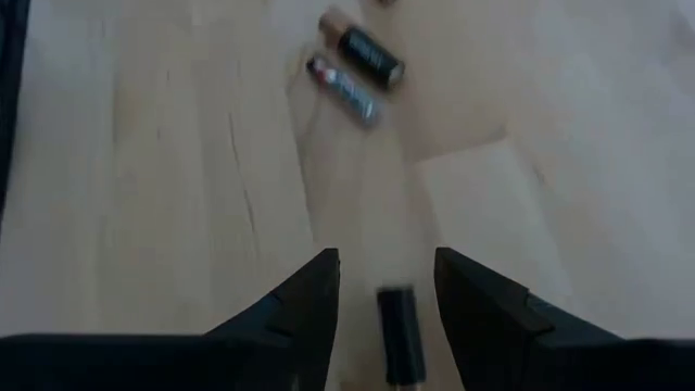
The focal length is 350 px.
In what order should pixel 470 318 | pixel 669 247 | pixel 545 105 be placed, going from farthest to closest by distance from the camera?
pixel 545 105, pixel 669 247, pixel 470 318

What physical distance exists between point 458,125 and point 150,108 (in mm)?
153

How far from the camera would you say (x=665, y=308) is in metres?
0.12

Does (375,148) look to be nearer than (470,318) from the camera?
No

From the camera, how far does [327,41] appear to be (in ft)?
0.58

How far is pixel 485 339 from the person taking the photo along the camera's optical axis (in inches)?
2.83

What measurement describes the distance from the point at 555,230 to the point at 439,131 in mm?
61

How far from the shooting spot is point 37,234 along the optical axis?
166 millimetres

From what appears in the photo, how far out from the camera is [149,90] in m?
0.18

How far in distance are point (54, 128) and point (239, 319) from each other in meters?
0.19

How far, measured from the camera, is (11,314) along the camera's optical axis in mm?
155

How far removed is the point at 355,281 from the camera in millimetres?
140

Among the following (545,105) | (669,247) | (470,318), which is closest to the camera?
(470,318)

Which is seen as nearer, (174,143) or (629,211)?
(629,211)

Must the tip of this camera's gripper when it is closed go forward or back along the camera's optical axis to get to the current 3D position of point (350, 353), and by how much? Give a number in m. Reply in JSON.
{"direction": "forward", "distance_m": 0.023}

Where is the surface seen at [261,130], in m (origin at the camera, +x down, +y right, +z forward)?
(-0.032, -0.042, 0.167)

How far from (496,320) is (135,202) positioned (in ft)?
0.53

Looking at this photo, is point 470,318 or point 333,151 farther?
point 333,151

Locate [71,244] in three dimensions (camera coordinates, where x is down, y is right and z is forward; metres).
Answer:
(0.022, -0.129, 0.161)

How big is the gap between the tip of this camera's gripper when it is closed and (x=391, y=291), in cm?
3.0

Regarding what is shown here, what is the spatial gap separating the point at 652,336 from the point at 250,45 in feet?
0.70

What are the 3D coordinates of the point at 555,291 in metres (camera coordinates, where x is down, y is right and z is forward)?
(0.035, 0.076, 0.130)

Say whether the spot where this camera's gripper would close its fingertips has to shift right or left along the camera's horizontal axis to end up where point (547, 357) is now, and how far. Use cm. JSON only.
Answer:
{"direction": "right", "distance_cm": 1.9}

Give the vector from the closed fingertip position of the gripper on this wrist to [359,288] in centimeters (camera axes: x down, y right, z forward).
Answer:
(1.7, -0.7, 3.0)

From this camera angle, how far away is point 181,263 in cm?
15.2

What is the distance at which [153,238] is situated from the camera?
0.516ft
